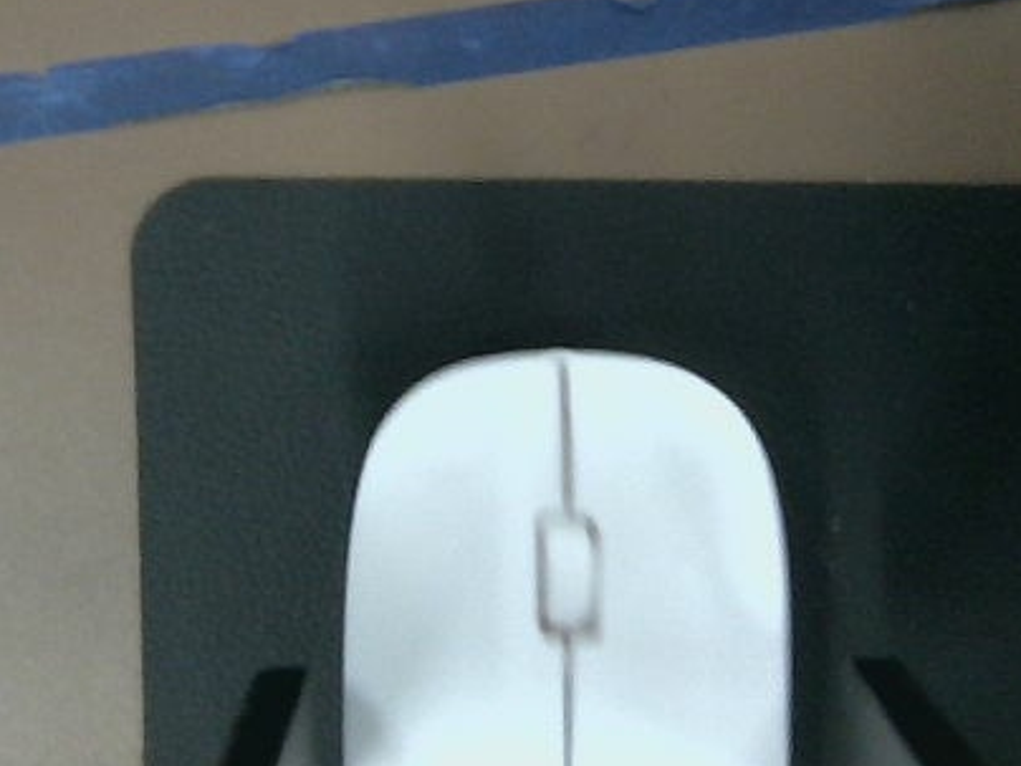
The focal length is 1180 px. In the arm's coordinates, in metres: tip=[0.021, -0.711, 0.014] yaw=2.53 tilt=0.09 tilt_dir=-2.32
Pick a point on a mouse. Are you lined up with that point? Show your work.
Mouse: pixel (569, 618)
Spot straight below the gripper: (574, 713)
Error right in the image ≈ 0.000 m
Error up in the image ≈ 0.014 m
Image right, in the arm's axes = (cos(yaw), sin(yaw)) = (cos(2.53), sin(2.53)) = (-0.819, 0.574)
Image up, in the arm's axes = (-sin(yaw), cos(yaw)) = (-0.574, -0.819)
Move = error right × image right + error up × image up = 0.000 × (-0.819, 0.574) + 0.014 × (-0.574, -0.819) = (-0.008, -0.011) m
Target = tip + move = (0.021, -0.711) + (-0.008, -0.011) = (0.013, -0.722) m
Length of the move = √((-0.008)² + (-0.011)²) = 0.014 m
Lined up (within 0.02 m)? 0.014 < 0.02, so yes
